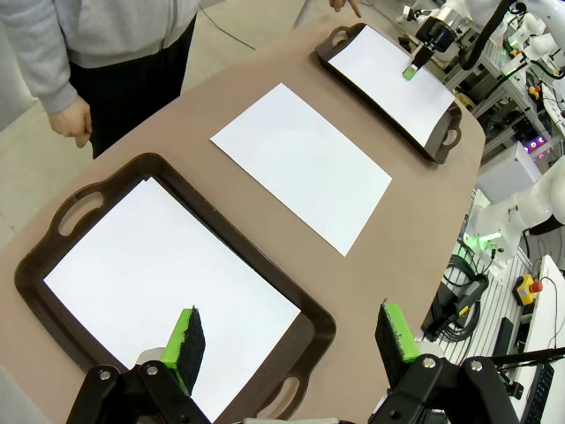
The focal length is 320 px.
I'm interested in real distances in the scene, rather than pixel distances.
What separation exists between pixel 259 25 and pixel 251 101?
6.013 feet

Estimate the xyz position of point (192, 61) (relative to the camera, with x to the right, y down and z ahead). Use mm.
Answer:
(-527, -903, 1674)

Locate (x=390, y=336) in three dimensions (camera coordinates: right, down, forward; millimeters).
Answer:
(43, 48, 115)

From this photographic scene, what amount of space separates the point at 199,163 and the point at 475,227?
79.2 centimetres

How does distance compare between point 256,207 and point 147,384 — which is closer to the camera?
point 147,384

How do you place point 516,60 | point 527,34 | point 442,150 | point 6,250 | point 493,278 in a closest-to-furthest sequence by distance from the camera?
point 6,250
point 442,150
point 493,278
point 516,60
point 527,34

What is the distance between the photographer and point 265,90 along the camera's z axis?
1.915ft

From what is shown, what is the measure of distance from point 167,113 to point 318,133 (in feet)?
0.913

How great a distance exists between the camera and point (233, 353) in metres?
0.399

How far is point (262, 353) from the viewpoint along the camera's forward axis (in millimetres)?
412

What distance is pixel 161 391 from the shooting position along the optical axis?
7.8cm

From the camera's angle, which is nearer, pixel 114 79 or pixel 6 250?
pixel 6 250

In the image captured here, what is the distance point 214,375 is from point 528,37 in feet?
10.278

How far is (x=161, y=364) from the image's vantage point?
91 mm

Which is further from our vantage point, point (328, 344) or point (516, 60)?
point (516, 60)

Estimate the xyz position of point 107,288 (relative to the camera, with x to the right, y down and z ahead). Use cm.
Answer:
(-23.0, 9.6, 37.0)

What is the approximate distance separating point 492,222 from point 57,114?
42.48 inches

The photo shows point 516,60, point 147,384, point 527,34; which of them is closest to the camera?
point 147,384

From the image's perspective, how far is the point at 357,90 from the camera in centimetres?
64.2

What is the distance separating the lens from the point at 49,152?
1.279 meters

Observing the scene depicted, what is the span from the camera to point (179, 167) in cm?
47.1

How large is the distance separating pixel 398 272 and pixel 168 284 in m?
0.389

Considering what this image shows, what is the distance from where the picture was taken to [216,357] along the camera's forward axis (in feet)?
1.277
